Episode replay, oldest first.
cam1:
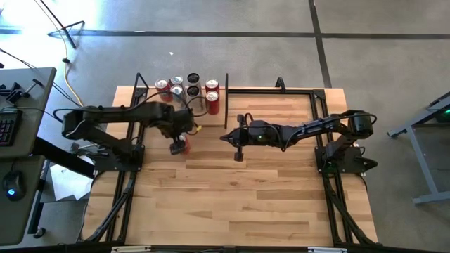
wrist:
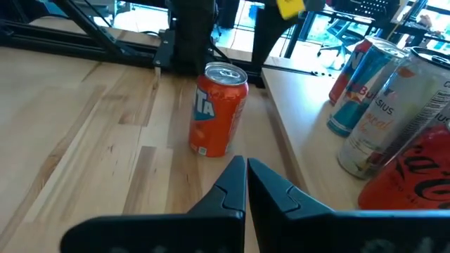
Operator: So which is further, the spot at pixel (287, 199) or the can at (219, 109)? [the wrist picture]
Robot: can at (219, 109)
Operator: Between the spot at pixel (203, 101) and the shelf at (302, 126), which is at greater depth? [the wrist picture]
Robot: shelf at (302, 126)
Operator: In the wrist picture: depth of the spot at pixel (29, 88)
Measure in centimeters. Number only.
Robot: 35.7
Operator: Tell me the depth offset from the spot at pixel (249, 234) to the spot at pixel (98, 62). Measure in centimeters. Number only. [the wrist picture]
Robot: 20.0
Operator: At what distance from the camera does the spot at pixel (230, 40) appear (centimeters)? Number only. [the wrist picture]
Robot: 294.9
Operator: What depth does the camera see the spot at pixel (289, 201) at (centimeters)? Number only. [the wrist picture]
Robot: 6.3
